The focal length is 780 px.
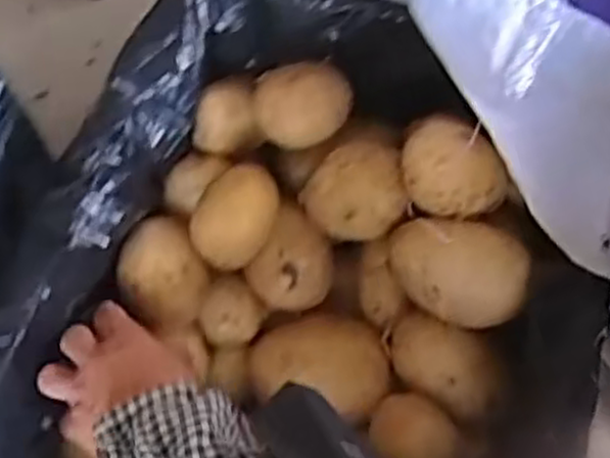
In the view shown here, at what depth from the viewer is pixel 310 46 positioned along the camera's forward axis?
0.606m

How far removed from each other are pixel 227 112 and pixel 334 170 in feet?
0.333

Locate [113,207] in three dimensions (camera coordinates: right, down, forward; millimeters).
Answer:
(-127, -15, 525)

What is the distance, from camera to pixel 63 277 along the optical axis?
50.2 centimetres

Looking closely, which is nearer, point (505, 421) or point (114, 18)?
point (505, 421)

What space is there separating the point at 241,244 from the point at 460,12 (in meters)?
0.218

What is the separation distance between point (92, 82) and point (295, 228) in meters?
0.423

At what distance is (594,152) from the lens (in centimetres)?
47.8

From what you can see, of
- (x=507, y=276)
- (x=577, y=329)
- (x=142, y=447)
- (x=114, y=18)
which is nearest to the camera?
(x=142, y=447)

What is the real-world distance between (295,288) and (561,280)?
0.664 feet

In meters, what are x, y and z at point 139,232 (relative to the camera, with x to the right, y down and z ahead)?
(-0.117, 0.003, 0.557)

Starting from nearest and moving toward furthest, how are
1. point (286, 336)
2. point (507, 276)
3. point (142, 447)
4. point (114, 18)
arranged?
point (142, 447)
point (507, 276)
point (286, 336)
point (114, 18)

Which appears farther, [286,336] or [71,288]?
[286,336]

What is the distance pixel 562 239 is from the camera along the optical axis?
0.458 metres

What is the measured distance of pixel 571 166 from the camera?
1.539 feet

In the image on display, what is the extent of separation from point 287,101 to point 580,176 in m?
0.221

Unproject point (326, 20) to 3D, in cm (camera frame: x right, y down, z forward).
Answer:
(1.6, -15.4, 57.7)

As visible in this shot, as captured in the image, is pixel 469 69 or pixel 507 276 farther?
pixel 507 276

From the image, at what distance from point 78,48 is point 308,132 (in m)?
0.424

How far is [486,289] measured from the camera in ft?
1.743

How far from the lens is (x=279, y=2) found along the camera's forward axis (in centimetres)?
57.8

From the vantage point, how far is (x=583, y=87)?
1.642ft

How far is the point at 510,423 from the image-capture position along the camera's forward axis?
20.58 inches
